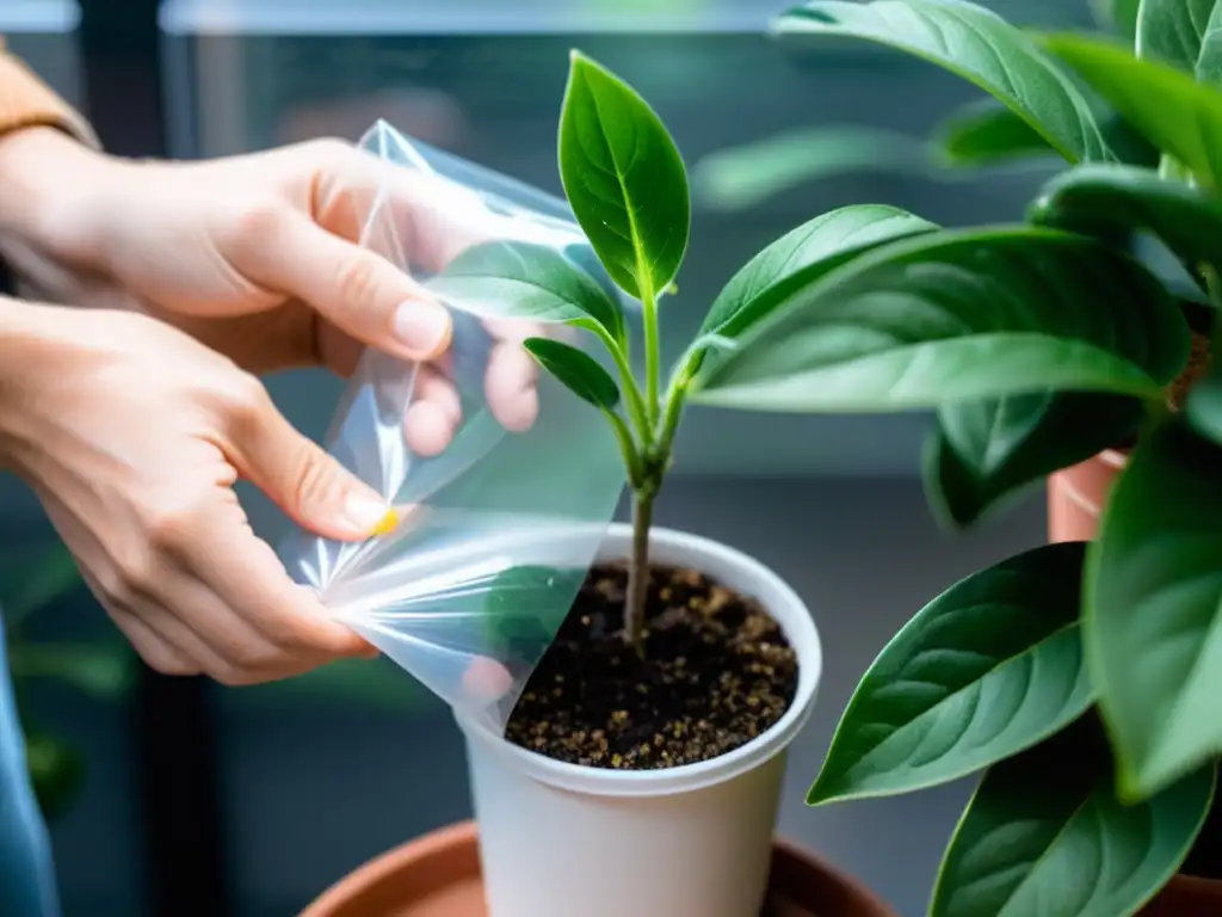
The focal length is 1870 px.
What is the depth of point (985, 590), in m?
0.510
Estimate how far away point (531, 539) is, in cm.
61.1
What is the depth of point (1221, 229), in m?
0.453
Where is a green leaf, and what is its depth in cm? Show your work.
Pixel: (956, 326)
Edge pixels: (696, 377), (1172, 301)
Size in pixels = sqrt((1172 - 696)^2 + (377 - 301)^2) = 482 px
Real size: about 11.3 cm
Distance from the camera = focal length * real size / size in pixels = 1870 * 11.3 / 482 = 43.8 cm
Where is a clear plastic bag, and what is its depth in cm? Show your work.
Pixel: (487, 475)
Edge pixels: (462, 162), (467, 715)
Size in pixels = sqrt((467 - 462)^2 + (715 - 162)^2) = 553 px
Real size: about 18.5 cm
Distance from the camera = focal length * real size / size in pixels = 1870 * 18.5 / 553 = 62.6 cm
